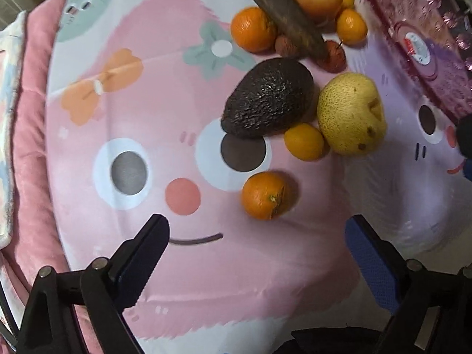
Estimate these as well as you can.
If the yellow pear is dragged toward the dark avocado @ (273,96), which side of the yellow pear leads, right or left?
left
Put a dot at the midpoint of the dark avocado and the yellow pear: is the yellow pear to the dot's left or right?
right
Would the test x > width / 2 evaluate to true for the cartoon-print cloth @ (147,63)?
no
